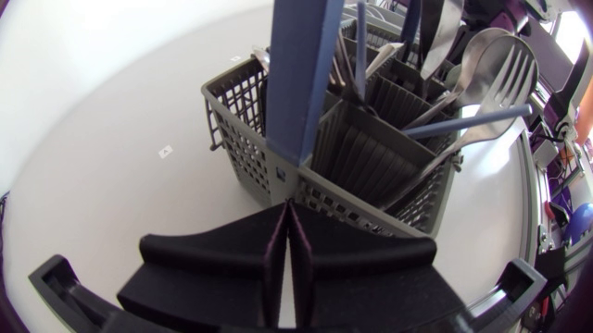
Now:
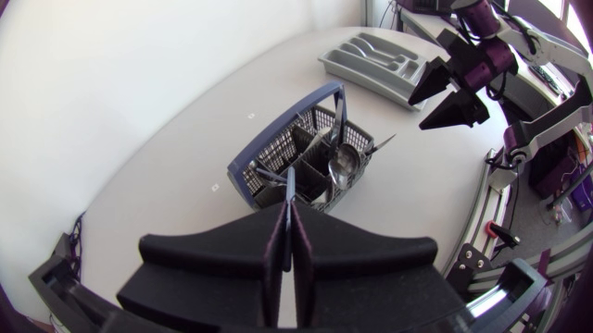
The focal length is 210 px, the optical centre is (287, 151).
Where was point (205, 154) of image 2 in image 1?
[156, 104]
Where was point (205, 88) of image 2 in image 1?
[172, 37]
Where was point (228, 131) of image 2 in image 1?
[197, 76]
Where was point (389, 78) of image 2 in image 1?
hidden
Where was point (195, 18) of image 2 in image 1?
out of view
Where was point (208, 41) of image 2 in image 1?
out of view
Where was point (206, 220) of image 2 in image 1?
[140, 215]
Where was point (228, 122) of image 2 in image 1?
[198, 67]
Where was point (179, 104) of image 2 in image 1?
[135, 51]
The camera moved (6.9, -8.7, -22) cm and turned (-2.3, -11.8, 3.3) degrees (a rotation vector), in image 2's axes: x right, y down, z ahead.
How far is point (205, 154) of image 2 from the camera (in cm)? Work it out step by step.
Same point in image 1: (156, 104)
Lens distortion: too large to triangulate
Estimated depth ~ 54.8 cm
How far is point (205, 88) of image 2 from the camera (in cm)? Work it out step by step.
Same point in image 1: (172, 37)
Lens distortion: too large to triangulate
Estimated depth ~ 73.2 cm
